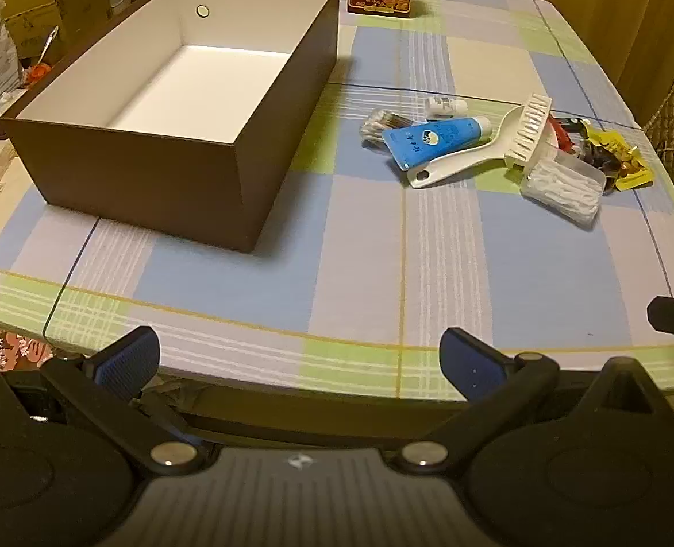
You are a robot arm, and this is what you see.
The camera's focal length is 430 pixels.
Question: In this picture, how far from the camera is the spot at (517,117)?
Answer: Approx. 0.444 m.

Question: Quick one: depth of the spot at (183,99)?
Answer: Approx. 0.484 m.

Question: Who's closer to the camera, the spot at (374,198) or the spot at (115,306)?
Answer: The spot at (115,306).

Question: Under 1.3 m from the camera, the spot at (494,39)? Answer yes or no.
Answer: Yes.

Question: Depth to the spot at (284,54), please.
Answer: Approx. 0.545 m.

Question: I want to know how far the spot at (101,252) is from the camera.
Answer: Approx. 0.353 m.

